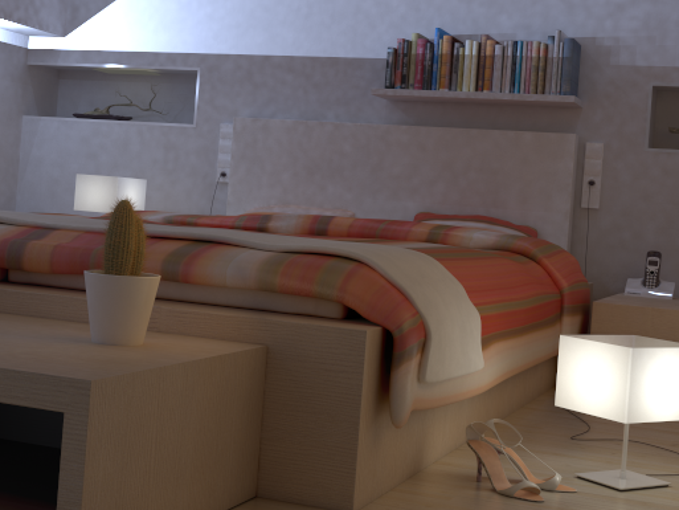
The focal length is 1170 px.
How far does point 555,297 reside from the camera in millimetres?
3962

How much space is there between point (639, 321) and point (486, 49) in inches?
60.4

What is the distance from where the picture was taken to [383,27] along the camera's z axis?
5.47m

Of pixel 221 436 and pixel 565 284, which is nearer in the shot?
pixel 221 436

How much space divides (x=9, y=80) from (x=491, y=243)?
3057mm

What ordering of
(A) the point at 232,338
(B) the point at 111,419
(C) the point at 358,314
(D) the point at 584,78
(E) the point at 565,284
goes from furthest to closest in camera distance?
1. (D) the point at 584,78
2. (E) the point at 565,284
3. (C) the point at 358,314
4. (A) the point at 232,338
5. (B) the point at 111,419

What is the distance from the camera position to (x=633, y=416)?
8.63ft

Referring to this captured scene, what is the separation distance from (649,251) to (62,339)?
339 centimetres

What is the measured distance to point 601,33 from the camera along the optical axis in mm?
5110

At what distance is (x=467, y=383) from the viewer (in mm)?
2809

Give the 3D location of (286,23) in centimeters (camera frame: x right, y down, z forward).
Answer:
(-26, -112, 565)

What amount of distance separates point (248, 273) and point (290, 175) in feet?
10.1

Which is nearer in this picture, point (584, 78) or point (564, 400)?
point (564, 400)

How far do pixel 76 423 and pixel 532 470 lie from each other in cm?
138

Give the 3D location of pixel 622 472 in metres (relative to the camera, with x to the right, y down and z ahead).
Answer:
(0.67, 0.51, 2.78)

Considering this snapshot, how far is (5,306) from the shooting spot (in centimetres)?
260

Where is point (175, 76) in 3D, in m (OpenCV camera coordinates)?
(-0.87, -0.95, 6.20)

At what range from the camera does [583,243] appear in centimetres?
515

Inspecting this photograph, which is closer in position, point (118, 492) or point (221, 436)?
point (118, 492)

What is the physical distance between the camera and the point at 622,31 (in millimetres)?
5081

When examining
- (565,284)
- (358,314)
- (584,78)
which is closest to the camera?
(358,314)

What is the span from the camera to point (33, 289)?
2642mm

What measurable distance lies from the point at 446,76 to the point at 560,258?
1.29 m
